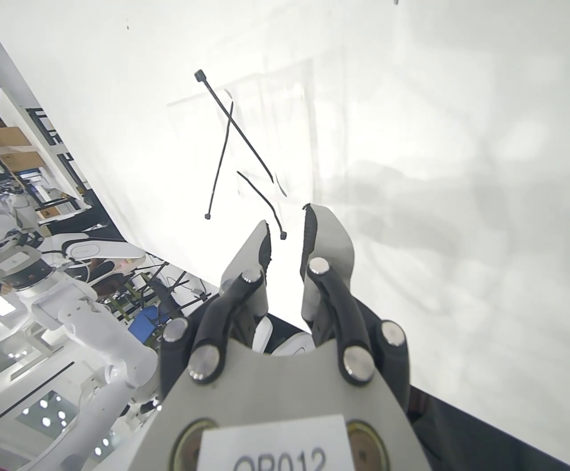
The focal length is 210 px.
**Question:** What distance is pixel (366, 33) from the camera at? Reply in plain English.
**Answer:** It's roughly 9.8 cm from the lens.

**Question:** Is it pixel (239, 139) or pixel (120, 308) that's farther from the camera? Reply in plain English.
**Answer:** It would be pixel (120, 308).

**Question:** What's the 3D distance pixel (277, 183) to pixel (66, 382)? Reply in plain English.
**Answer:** Somewhere around 598.2 cm.

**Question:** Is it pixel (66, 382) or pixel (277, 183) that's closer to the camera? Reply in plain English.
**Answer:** Pixel (277, 183) is the nearer one.

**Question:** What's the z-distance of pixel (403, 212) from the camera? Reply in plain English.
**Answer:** About 12.7 cm.

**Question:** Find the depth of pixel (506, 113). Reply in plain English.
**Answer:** Its depth is about 8.4 cm.

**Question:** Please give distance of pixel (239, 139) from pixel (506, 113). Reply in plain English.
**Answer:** They're about 16.6 cm apart.

